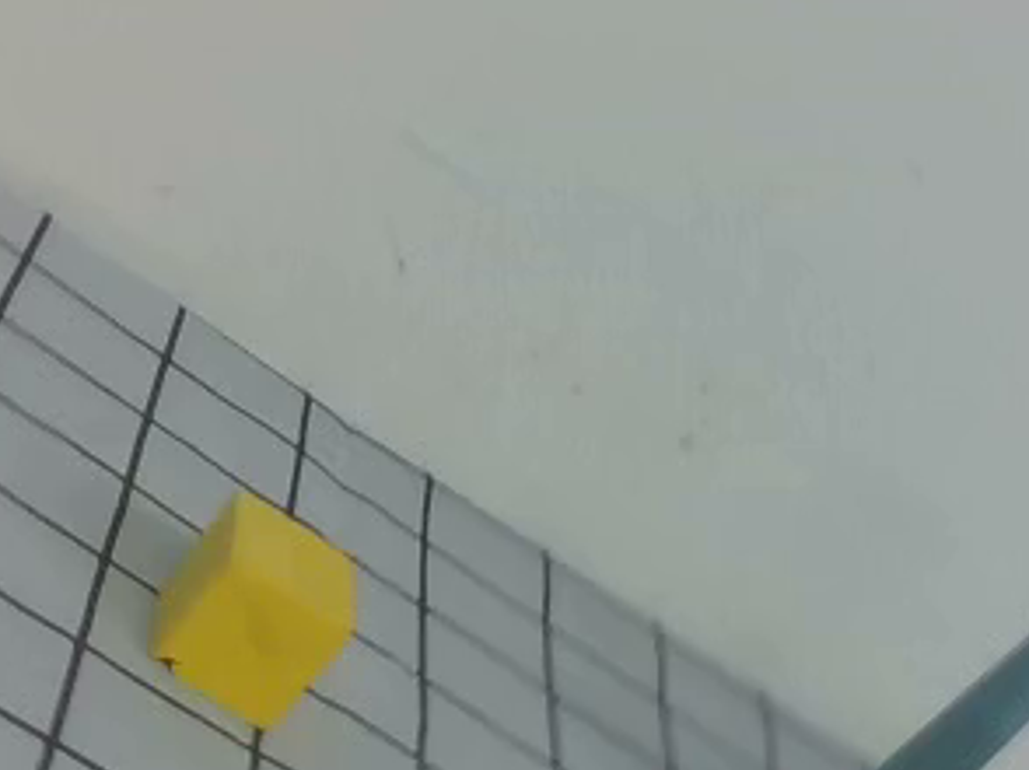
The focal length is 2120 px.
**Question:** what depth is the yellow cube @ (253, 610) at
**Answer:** 19.9in

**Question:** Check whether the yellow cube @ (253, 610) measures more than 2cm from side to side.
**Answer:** yes

